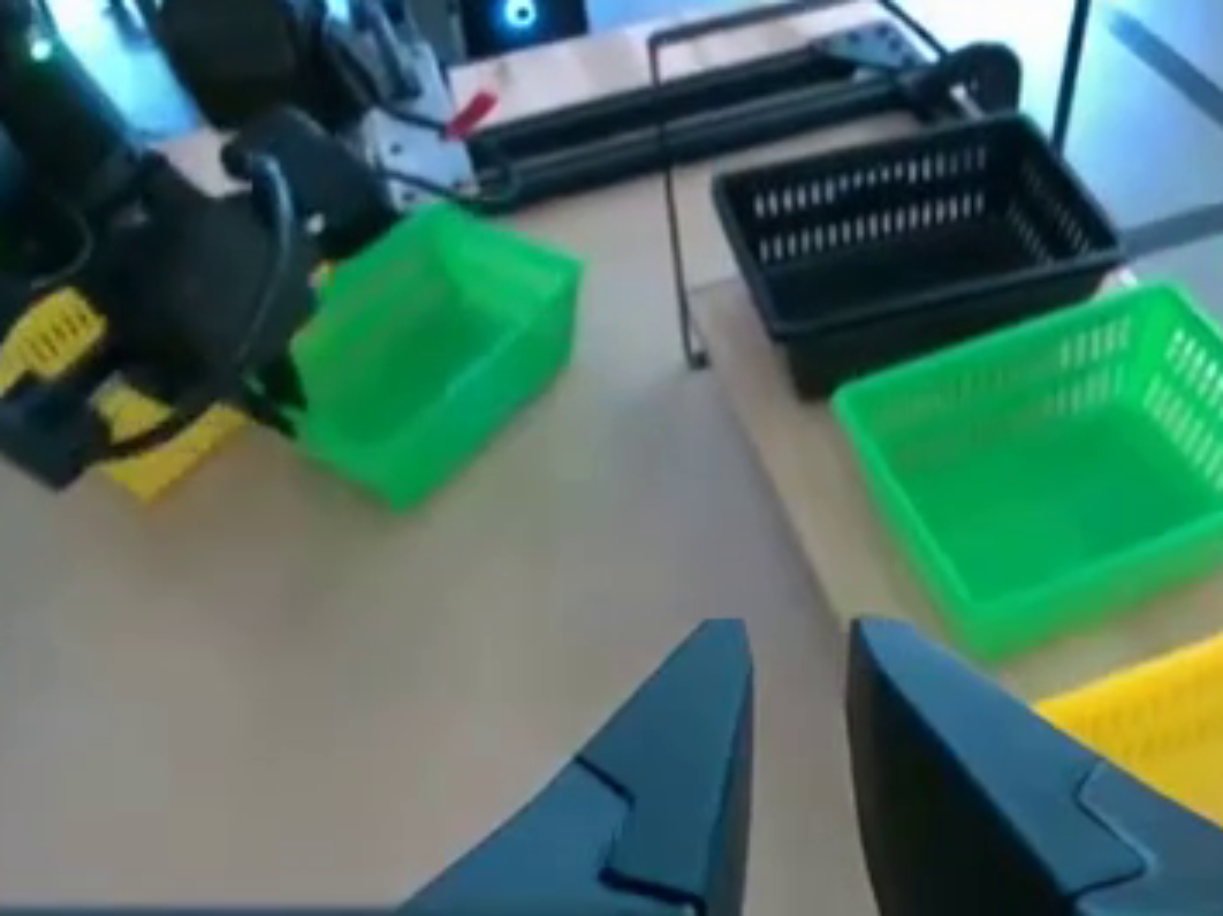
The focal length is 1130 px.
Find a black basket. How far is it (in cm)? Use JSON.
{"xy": [924, 236], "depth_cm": 55.0}
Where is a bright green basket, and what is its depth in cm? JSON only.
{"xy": [433, 343], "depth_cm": 60.7}
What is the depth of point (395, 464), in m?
0.513
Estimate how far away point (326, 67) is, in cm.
57.0
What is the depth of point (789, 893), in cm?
40.8
